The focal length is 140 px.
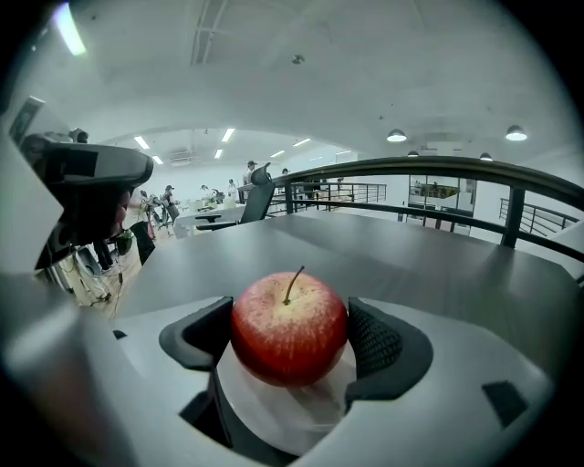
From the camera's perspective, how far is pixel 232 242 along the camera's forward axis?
1.337ft

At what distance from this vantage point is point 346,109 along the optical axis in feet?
9.496

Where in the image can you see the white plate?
(294, 409)

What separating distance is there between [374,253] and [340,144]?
423.1 cm

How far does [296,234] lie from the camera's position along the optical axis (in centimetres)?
43.1

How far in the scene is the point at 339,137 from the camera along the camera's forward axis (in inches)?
130.51

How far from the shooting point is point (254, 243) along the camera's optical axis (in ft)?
1.283

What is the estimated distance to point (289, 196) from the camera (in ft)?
4.047

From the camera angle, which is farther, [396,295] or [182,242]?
[182,242]

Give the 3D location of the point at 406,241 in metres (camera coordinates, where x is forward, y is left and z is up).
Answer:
(0.313, -0.313, -0.028)

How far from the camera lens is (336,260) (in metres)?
0.270

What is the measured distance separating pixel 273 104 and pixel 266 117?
0.319 metres

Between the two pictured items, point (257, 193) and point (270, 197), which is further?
point (257, 193)

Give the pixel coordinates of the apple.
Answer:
(289,329)

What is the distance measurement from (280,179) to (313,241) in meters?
0.979

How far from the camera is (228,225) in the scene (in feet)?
2.646

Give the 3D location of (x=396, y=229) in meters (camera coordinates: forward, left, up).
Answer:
(0.402, -0.354, 0.006)

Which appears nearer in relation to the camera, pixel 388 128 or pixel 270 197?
pixel 270 197

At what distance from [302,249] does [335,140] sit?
13.341 ft
